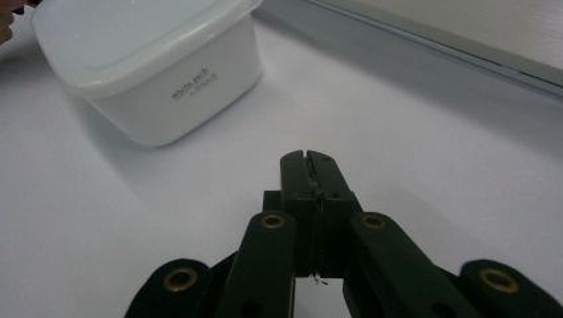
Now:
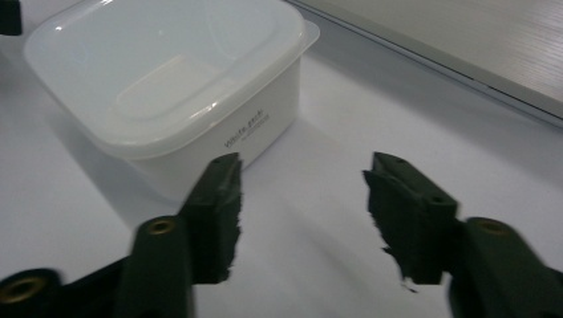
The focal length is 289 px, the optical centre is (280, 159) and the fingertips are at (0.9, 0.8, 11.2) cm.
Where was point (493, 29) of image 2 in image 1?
[521, 7]
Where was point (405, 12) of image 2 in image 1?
out of view
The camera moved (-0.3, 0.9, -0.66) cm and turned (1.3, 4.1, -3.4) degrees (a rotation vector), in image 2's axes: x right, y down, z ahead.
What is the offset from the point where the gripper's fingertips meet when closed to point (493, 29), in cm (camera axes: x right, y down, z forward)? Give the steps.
In image 1: (521, 7)
Lens distortion: small
Without the rotation = (521, 7) rotated by (-1.3, -4.1, 3.4) degrees = (493, 36)
Shift in y = 36 - 29 = 7 px, too small to triangulate
Depth by eye ≈ 20.1 cm
Right of the camera ≈ 15.0 cm
Down from the camera ≈ -9.2 cm
From the fingertips = (right, down, depth) - fingertips = (15.0, -9.2, 20.1) - (0.9, 0.8, 11.2) = (14.1, -10.0, 8.9) cm
Between the fingers? no
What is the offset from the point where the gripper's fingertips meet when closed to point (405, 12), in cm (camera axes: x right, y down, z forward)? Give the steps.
In image 1: out of view, so can't triangulate
Depth by eye ≈ 21.9 cm
Right of the camera ≈ 9.6 cm
Down from the camera ≈ -11.3 cm
From the fingertips = (right, down, depth) - fingertips = (9.6, -11.3, 21.9) - (0.9, 0.8, 11.2) = (8.7, -12.1, 10.7) cm
Between the fingers? no
